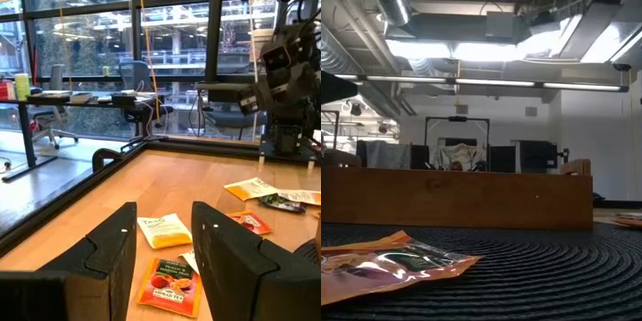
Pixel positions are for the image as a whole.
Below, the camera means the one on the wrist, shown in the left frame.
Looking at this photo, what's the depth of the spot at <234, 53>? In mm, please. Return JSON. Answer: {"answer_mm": 2837}
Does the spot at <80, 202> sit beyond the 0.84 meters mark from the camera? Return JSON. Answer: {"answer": false}
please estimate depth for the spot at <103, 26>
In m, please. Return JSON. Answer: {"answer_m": 3.408}
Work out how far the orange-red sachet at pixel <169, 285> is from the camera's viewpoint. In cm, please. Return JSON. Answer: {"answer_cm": 32.5}
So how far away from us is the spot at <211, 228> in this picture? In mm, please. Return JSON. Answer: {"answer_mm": 90}
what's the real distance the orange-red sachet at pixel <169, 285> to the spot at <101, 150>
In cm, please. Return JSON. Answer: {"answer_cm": 44.6}
